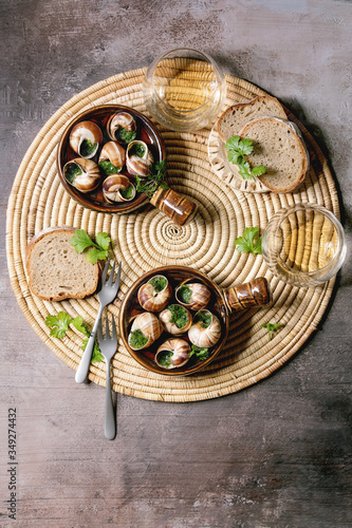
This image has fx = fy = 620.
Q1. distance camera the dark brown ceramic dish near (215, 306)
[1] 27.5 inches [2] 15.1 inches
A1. 1

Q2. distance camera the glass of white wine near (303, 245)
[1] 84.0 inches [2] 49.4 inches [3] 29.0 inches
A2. 3

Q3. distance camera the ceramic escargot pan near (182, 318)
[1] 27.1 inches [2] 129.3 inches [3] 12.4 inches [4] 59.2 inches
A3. 1

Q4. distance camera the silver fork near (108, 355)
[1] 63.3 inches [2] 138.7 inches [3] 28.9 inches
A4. 3

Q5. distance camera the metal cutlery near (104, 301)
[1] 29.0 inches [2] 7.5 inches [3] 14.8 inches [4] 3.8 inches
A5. 1

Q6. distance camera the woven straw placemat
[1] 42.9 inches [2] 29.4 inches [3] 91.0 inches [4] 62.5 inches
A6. 2

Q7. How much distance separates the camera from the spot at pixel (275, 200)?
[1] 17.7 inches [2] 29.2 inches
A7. 2

